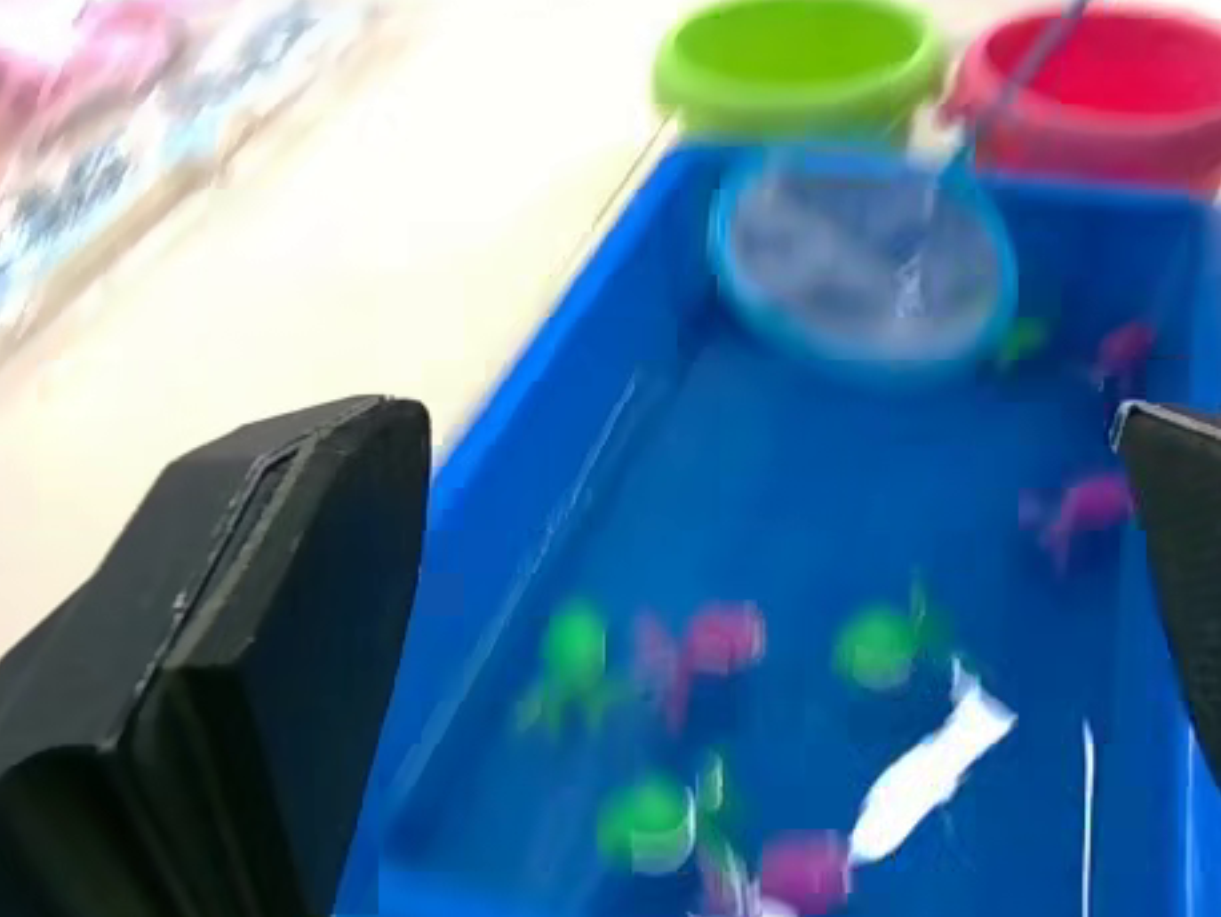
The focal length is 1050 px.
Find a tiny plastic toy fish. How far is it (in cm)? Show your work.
Position in the image: (646, 827)
Endpoints: (598, 825), (694, 825)
Span in the image = 694 - 598 = 96 px
Actual span ~ 2.5 cm
Distance from the camera = focal length * actual span / span in the image = 1050 * 2.5 / 96 = 27.3 cm
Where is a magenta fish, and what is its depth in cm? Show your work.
Position in the image: (806, 867)
Endpoints: (761, 875), (849, 875)
Span in the image = 849 - 761 = 88 px
Actual span ~ 2.1 cm
Distance from the camera = focal length * actual span / span in the image = 1050 * 2.1 / 88 = 25.1 cm
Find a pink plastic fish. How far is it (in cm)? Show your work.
Position in the image: (723, 641)
Endpoints: (641, 676), (760, 658)
Span in the image = sqrt((760 - 641)**2 + (676 - 658)**2) = 120 px
Actual span ~ 3.4 cm
Distance from the camera = focal length * actual span / span in the image = 1050 * 3.4 / 120 = 29.8 cm
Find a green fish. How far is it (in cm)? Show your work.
Position in the image: (883, 641)
Endpoints: (867, 607), (908, 673)
Span in the image = sqrt((908 - 867)**2 + (673 - 607)**2) = 78 px
Actual span ~ 2.3 cm
Distance from the camera = focal length * actual span / span in the image = 1050 * 2.3 / 78 = 31.0 cm
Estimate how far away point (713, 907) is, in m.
0.25
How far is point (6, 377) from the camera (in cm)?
47.1
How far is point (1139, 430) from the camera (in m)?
0.10
